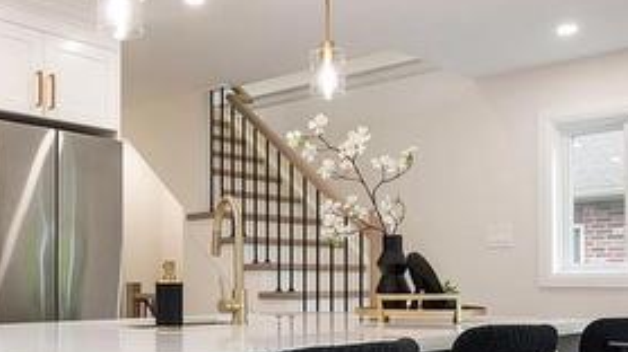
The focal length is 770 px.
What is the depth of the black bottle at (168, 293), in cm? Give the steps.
Edge pixels: (169, 259), (168, 327)
Actual span: about 18.8 cm
Span in pixels = sqrt((169 - 168)^2 + (327 - 259)^2) = 68 px
Distance from the camera = focal length * actual span / span in pixels = 770 * 18.8 / 68 = 212.9 cm
